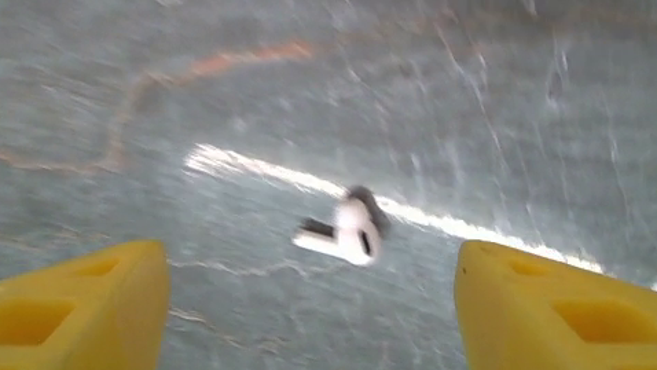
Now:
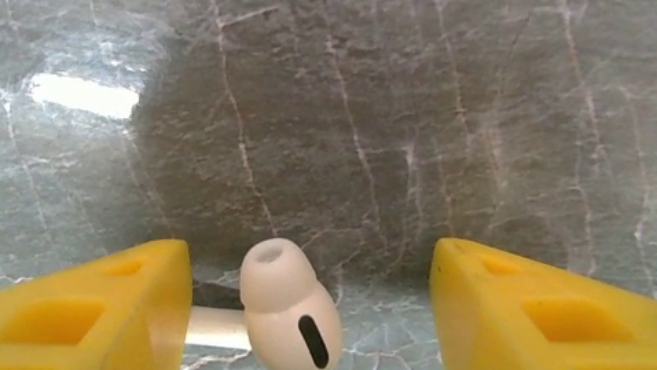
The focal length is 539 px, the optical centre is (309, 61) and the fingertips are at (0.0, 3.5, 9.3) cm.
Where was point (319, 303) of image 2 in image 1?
[370, 227]
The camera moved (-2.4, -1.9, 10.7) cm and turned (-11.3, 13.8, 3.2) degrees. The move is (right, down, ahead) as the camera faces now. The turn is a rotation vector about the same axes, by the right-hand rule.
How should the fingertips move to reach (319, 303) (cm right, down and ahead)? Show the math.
Match in image 1: (370, 227)
Lens distortion: small
Without the rotation = (370, 227) rotated by (11.3, -13.8, -3.2) degrees = (245, 116)
Shift in y = 116 − 303 = -187 px
Pixels from centre = 116 − 61 = 55 px
Depth = (focal length × move down − pixels from centre × move ahead) / shift = (539 × (-1.9) − 55 × 10.7) / (-187) = (-1024.1 − 588.5) / (-187) = -1612.6 / (-187) = 8.6 cm
Right of the camera = (x − centre x) × depth / focal length = (319 − 309) × 8.6 / 539 = 0.2 cm
Down from the camera = (y − centre y) × depth / focal length = (303 − 61) × 8.6 / 539 = 3.9 cm
Offset = (right, down, depth) − fingertips = (0.2, 3.9, 8.6) − (0.0, 3.5, 9.3) = (0.2, 0.4, -0.7) cm
Between the fingers? yes
